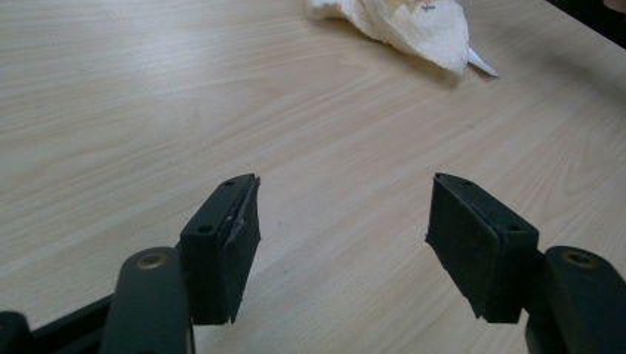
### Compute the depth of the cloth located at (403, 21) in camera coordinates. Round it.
0.27 m.

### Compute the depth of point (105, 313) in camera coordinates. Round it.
0.06 m.

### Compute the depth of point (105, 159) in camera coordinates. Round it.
0.16 m.

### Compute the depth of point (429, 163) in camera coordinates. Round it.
0.22 m.

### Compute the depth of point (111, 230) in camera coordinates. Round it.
0.14 m.

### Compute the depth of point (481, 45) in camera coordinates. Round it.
0.34 m.

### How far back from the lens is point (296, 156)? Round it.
0.19 m.

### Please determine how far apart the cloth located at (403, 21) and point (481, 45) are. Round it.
0.12 m.

